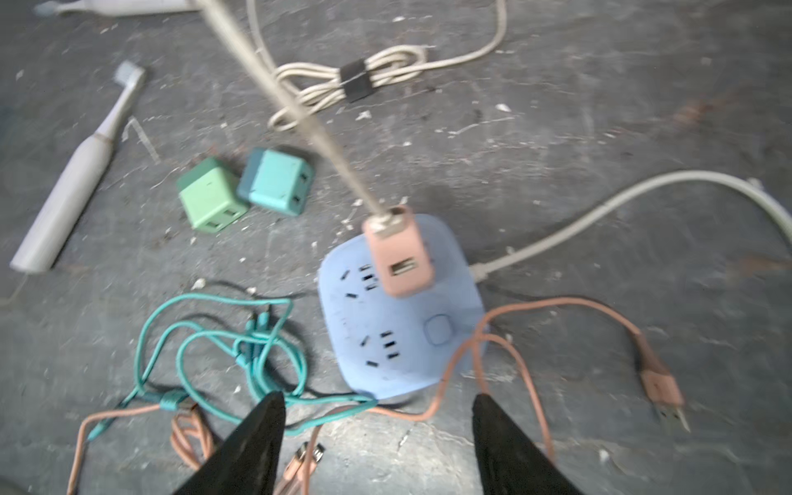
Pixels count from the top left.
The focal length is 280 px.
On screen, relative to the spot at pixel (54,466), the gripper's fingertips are higher.
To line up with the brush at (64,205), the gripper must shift left.
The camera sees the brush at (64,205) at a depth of 10 in.
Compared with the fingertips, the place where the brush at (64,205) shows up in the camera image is higher.
